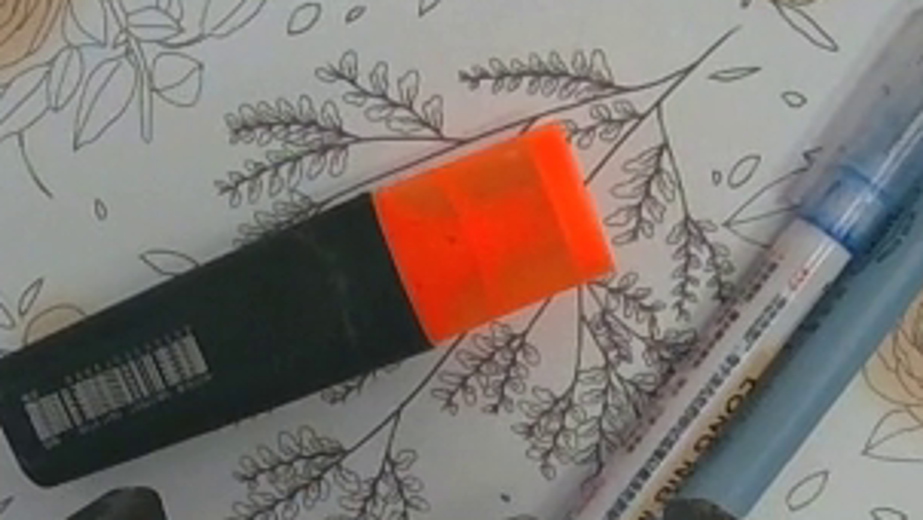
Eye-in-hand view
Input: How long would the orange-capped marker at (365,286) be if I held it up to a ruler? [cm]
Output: approximately 10.4 cm
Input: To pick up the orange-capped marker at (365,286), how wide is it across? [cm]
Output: approximately 2.6 cm
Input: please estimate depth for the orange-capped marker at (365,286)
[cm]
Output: approximately 19.1 cm
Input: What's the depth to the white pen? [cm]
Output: approximately 19.1 cm
